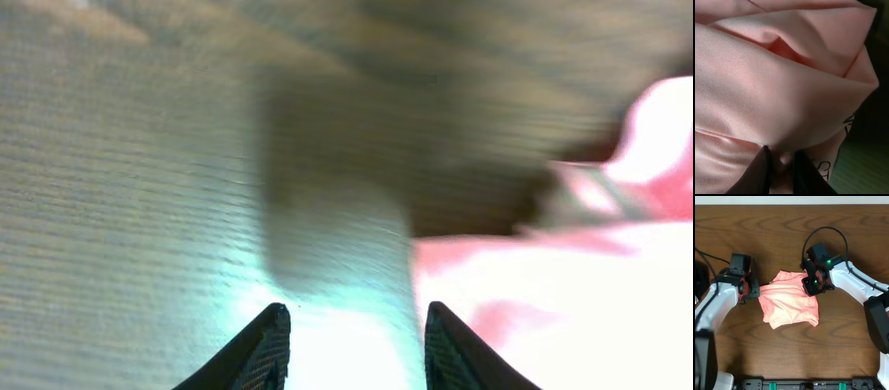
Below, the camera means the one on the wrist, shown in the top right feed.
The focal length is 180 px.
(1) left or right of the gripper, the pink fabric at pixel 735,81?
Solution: That's left.
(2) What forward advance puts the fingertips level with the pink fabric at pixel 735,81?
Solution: 1.4 centimeters forward.
